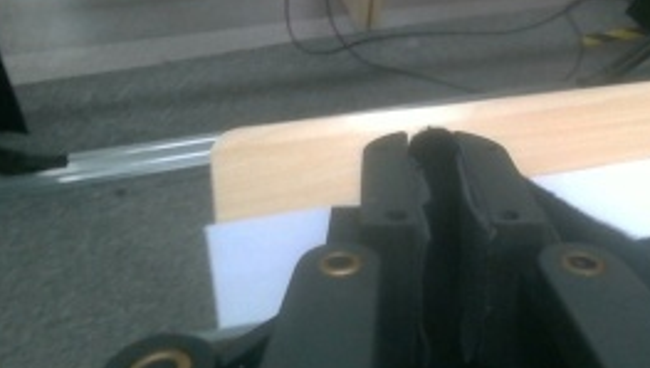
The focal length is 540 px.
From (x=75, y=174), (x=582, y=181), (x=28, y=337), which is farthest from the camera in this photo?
(x=75, y=174)

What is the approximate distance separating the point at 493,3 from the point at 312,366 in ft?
6.075

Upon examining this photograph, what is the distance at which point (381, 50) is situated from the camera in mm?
1518

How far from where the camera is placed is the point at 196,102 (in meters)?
1.348

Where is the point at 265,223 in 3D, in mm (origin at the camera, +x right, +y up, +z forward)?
(-35, -23, 332)

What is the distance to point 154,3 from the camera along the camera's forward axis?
160.8cm

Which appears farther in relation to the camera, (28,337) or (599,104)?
(28,337)

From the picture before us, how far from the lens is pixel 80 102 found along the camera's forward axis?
1.339 meters

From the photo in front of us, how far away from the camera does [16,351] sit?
963mm

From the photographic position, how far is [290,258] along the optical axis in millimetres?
318

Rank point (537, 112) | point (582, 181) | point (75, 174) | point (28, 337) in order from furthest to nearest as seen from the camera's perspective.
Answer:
point (75, 174) > point (28, 337) > point (537, 112) > point (582, 181)

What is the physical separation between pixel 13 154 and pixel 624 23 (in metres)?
1.775

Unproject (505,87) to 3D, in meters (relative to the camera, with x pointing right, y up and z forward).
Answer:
(0.505, 0.269, 1.443)

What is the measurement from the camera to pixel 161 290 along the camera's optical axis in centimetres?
103.6

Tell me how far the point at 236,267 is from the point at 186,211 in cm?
87.0

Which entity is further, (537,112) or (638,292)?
(537,112)

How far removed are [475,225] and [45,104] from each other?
1.432m

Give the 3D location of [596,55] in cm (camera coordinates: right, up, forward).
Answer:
(84.1, 39.7, 155.8)

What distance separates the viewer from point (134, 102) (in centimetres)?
134.0

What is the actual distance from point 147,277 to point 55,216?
248mm

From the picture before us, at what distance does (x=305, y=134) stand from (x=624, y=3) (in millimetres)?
1803

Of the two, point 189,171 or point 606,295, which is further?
point 189,171

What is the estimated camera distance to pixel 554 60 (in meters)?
1.532
